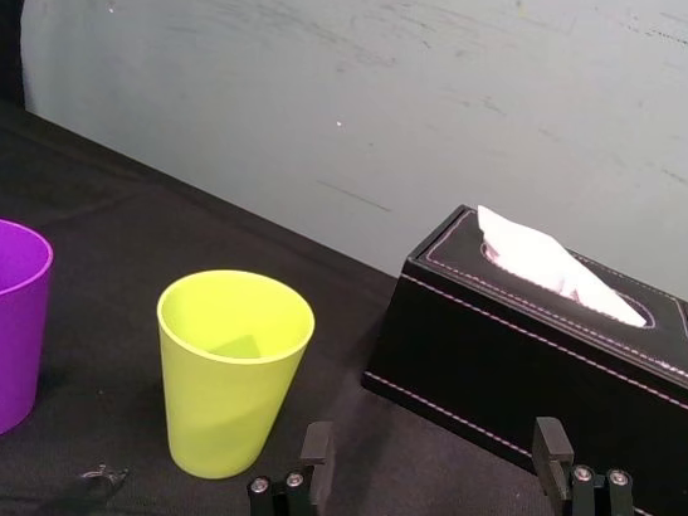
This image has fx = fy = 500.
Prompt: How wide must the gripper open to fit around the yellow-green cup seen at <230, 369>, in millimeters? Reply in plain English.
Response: The width across the yellow-green cup seen at <230, 369> works out to 55 mm.

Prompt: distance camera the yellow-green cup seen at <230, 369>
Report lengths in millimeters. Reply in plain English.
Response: From where the picture was taken, the yellow-green cup seen at <230, 369> is about 186 mm away.

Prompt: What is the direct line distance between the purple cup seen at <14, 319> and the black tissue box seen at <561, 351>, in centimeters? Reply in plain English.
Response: The Euclidean distance from the purple cup seen at <14, 319> to the black tissue box seen at <561, 351> measures 24.2 cm.

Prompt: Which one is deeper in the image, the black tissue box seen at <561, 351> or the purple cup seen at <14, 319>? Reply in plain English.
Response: Checking the purple cup seen at <14, 319> against the black tissue box seen at <561, 351>, the farther from the camera turns out to be the black tissue box.

